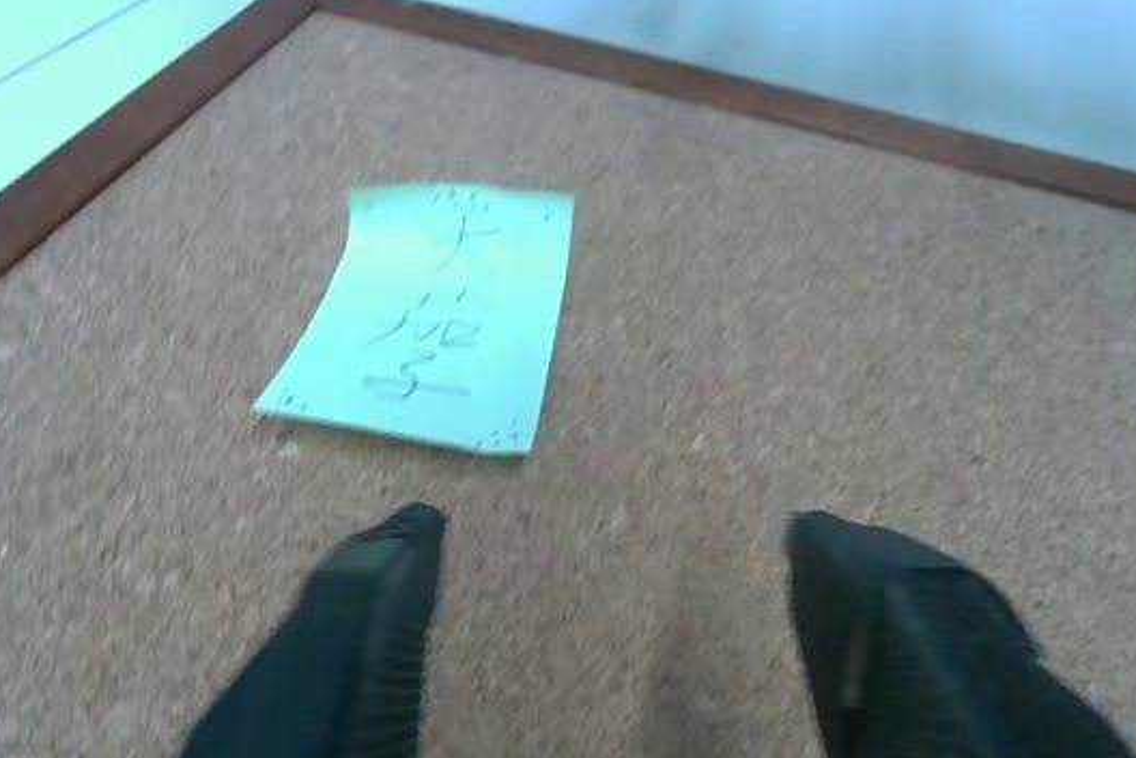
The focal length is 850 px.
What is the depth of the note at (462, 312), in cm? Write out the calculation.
Physical span ≈ 5.0 cm
Edge pixels: (329, 287), (555, 330)
Apparent span = √((555 − 329)² + (330 − 287)²) = 230 px
Distance from the camera = focal length × physical span ÷ apparent span = 850 × 5.0 ÷ 230 = 18.5 cm
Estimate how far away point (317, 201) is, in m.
0.201
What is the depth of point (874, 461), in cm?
16.4
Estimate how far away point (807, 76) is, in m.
0.277
